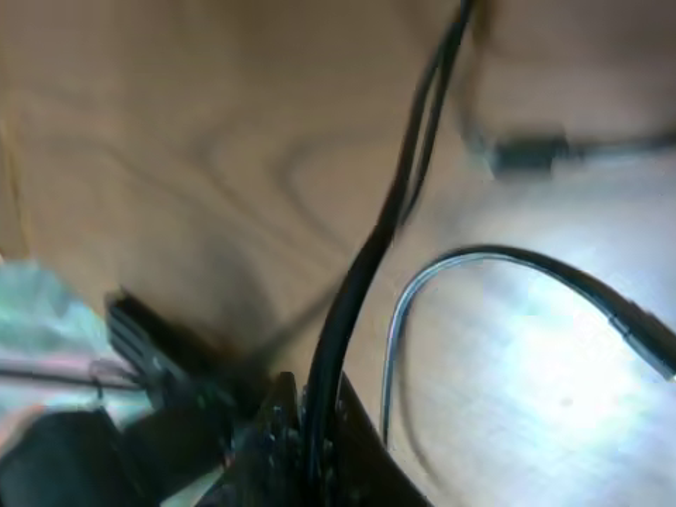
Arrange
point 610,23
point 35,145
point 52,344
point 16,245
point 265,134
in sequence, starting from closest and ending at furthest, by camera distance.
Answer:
point 610,23 < point 265,134 < point 35,145 < point 16,245 < point 52,344

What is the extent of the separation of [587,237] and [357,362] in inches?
5.54

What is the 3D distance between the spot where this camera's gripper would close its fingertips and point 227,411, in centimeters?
25.5

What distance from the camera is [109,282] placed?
1.636 ft

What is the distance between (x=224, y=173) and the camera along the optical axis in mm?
316

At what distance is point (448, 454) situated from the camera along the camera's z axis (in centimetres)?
23.9

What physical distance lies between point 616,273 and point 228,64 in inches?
9.60

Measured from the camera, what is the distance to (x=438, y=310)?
0.742 feet

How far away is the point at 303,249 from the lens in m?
0.28

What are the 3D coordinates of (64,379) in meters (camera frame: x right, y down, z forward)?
(-0.523, 0.241, 0.827)

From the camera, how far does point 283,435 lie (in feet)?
0.24

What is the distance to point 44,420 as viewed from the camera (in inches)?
10.52

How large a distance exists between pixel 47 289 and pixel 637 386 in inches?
33.49

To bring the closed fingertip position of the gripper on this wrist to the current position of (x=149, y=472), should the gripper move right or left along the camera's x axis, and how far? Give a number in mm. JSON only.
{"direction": "left", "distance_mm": 112}

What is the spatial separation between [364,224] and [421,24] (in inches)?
3.85

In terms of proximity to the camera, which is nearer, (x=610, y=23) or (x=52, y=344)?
(x=610, y=23)

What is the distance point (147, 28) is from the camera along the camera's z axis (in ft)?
1.13

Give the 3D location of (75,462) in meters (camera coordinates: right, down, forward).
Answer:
(-0.154, 0.123, 0.254)

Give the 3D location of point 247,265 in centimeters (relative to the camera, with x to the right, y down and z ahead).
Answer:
(-6.5, 0.8, 31.9)

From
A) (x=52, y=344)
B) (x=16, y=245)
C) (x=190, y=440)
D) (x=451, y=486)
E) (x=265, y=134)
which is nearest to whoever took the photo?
(x=451, y=486)

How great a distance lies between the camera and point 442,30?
197mm

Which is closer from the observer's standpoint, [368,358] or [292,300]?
[368,358]

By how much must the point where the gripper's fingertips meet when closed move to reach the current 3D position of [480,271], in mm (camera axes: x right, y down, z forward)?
(71, -27, 114)

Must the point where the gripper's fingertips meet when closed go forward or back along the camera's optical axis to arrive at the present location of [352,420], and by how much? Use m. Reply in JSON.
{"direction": "back", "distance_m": 0.021}

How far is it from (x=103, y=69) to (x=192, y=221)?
0.607 feet

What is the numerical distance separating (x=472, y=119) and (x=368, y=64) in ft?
0.20

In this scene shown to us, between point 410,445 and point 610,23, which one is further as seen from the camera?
point 410,445
